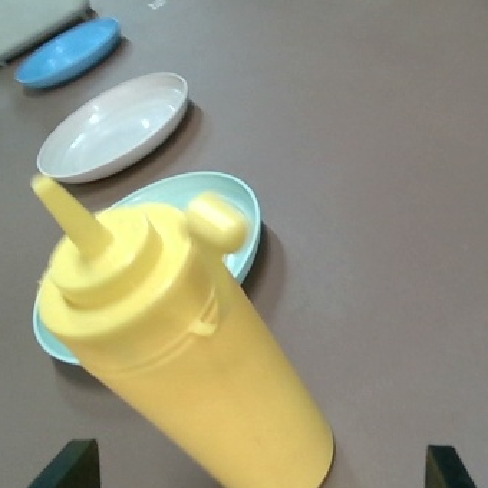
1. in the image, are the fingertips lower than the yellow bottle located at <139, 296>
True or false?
True.
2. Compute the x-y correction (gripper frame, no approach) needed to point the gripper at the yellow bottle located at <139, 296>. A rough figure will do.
Left: 4cm and up: 4cm.
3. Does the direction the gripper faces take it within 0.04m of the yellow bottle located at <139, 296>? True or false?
False.
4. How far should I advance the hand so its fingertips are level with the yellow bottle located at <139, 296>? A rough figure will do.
Roughly 2cm.
